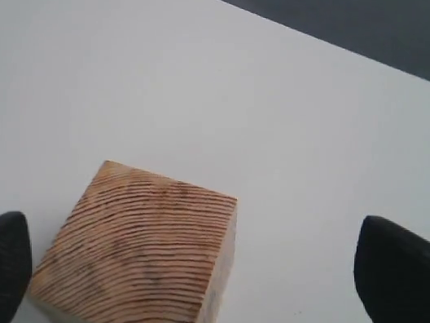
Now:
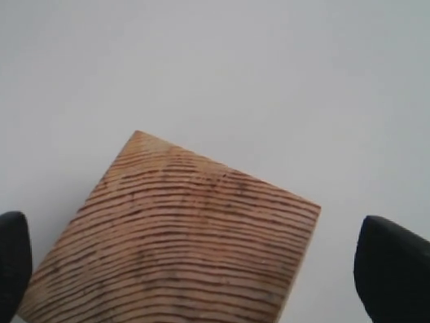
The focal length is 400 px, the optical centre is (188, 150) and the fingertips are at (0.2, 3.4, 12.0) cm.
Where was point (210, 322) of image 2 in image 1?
[169, 279]
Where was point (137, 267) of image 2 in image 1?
[115, 251]
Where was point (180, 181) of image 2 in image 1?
[141, 191]
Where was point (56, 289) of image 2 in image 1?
[56, 273]
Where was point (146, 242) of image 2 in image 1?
[120, 234]
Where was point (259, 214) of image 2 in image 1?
[197, 208]
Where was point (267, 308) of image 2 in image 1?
[206, 265]
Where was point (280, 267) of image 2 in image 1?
[213, 239]
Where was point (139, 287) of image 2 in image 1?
[118, 264]
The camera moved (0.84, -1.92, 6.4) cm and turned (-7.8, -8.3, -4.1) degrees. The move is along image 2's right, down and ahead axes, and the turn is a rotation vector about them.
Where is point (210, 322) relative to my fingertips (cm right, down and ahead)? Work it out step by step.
Same point in image 1: (169, 279)
Lens distortion: small
Without the rotation = (169, 279) rotated by (7.8, 8.3, 4.1) degrees = (220, 222)
Shift in y = 222 - 322 = -100 px
Pixels from centre = 222 - 150 = 72 px
Depth = (focal length * move down - pixels from centre * move ahead) / shift = (400 * (-1.92) - 72 * 6.4) / (-100) = (-768 - 460.8) / (-100) = -1228.8 / (-100) = 12.3 cm
Right of the camera = (x - centre x) * depth / focal length = (210 - 188) * 12.3 / 400 = 0.7 cm
Down from the camera = (y - centre y) * depth / focal length = (322 - 150) * 12.3 / 400 = 5.3 cm
Offset = (right, down, depth) - fingertips = (0.7, 5.3, 12.3) - (0.2, 3.4, 12.0) = (0.5, 1.9, 0.3) cm
Between the fingers? no
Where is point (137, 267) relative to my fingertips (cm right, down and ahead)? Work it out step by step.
Same point in image 1: (115, 251)
Lens distortion: small
Without the rotation = (115, 251) rotated by (7.8, 8.3, 4.1) degrees = (170, 190)
Shift in y = 190 - 267 = -77 px
Pixels from centre = 190 - 150 = 40 px
Depth = (focal length * move down - pixels from centre * move ahead) / shift = (400 * (-1.92) - 40 * 6.4) / (-77) = (-768 - 256) / (-77) = -1024 / (-77) = 13.3 cm
Right of the camera = (x - centre x) * depth / focal length = (137 - 188) * 13.3 / 400 = -1.7 cm
Down from the camera = (y - centre y) * depth / focal length = (267 - 150) * 13.3 / 400 = 3.9 cm
Offset = (right, down, depth) - fingertips = (-1.7, 3.9, 13.3) - (0.2, 3.4, 12.0) = (-1.9, 0.5, 1.3) cm
Between the fingers? maybe
